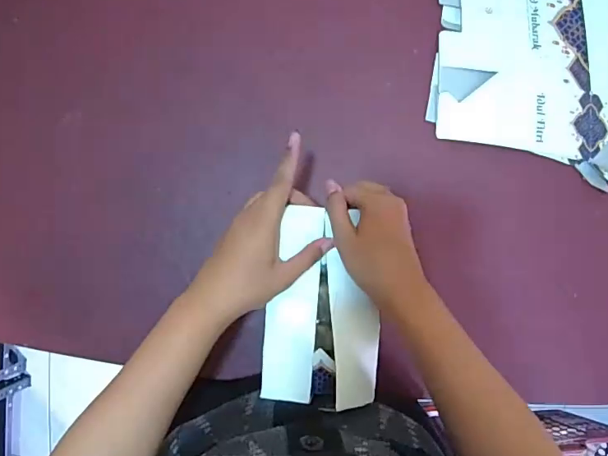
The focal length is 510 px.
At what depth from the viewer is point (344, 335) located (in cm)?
45.0

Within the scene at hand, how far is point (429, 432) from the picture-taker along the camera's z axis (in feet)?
1.583

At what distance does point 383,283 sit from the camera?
1.401 feet

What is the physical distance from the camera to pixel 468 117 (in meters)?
0.596

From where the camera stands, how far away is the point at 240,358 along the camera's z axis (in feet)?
1.939

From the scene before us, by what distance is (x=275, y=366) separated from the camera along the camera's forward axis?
45.8cm

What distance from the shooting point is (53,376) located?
134.6 centimetres

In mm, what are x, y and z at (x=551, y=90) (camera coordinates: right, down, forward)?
(325, -183, 587)

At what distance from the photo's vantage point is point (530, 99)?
58.7 cm

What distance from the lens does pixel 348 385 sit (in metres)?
0.439

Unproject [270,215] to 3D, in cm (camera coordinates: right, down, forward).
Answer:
(-2.8, -1.1, 43.2)

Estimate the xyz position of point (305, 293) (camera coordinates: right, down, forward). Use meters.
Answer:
(0.001, 0.060, 0.463)
